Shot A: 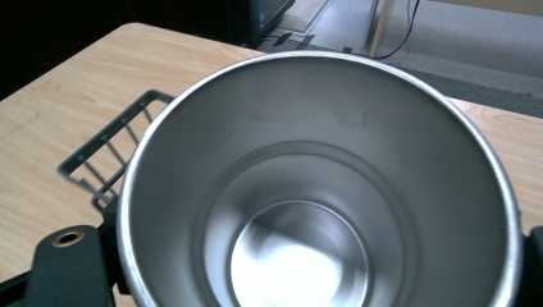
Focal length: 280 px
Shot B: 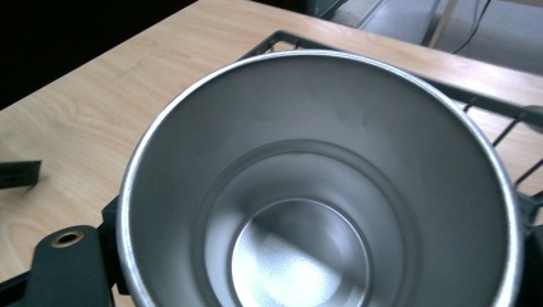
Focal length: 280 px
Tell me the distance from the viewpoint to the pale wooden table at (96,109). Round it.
34 cm
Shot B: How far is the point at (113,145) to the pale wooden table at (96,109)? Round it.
7 cm
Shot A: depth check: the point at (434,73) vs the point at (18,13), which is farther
the point at (434,73)
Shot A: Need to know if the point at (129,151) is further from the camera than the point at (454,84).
no
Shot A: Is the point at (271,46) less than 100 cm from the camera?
no
